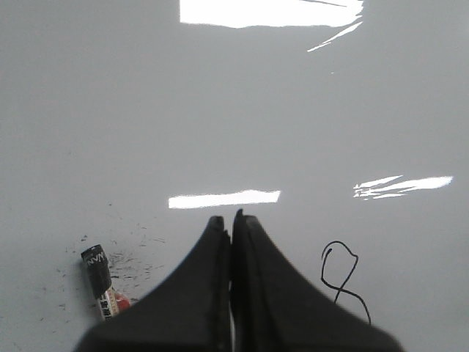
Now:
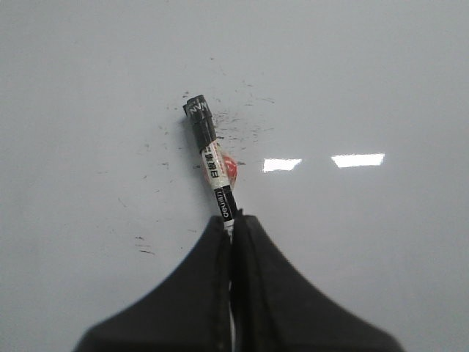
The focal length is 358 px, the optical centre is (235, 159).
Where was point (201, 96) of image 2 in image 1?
[99, 246]
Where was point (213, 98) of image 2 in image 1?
[110, 241]
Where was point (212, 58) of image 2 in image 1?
[110, 204]
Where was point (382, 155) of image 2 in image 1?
hidden
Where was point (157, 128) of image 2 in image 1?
[55, 271]
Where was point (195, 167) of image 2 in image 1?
[91, 306]
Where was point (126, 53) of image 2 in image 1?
[26, 201]
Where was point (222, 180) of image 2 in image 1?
hidden
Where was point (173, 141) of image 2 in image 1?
[70, 283]
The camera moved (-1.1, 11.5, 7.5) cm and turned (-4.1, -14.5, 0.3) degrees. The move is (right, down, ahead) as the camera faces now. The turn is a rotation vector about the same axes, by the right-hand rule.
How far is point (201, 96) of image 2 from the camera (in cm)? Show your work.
Match in image 1: (99, 246)
Lens distortion: small
Corrected for the turn = (99, 246) rotated by (4.1, 14.5, -0.3) degrees = (197, 215)
Disparity in y = 215 - 96 = 119 px
Pixels from centre = 215 - 159 = 56 px
Depth = (focal length * move down - pixels from centre * move ahead) / disparity = (358 * 11.5 - 56 * 7.5) / 119 = (4117 - 420) / 119 = 3697 / 119 = 31.1 cm
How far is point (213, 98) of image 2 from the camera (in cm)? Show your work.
Match in image 1: (110, 241)
Lens distortion: small
Corrected for the turn = (110, 241) rotated by (4.1, 14.5, -0.3) degrees = (207, 211)
Disparity in y = 211 - 98 = 113 px
Pixels from centre = 211 - 159 = 52 px
Depth = (focal length * move down - pixels from centre * move ahead) / disparity = (358 * 11.5 - 52 * 7.5) / 113 = (4117 - 390) / 113 = 3727 / 113 = 33.0 cm
